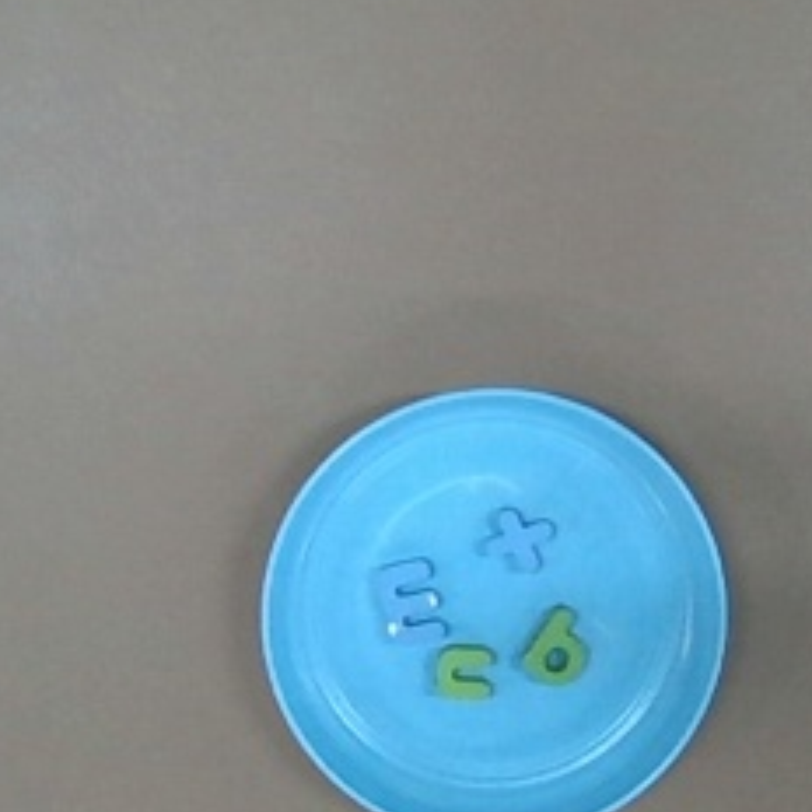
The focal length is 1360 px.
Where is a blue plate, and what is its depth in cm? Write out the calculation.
Location: (495, 575)
Edges: (264, 616), (726, 616)
Size in the image = 726 - 264 = 462 px
Actual size ≈ 19.9 cm
Distance from the camera = focal length × actual size / size in the image = 1360 × 19.9 / 462 = 58.6 cm
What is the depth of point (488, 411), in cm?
58.4
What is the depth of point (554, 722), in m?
0.606
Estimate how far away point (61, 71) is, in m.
0.588
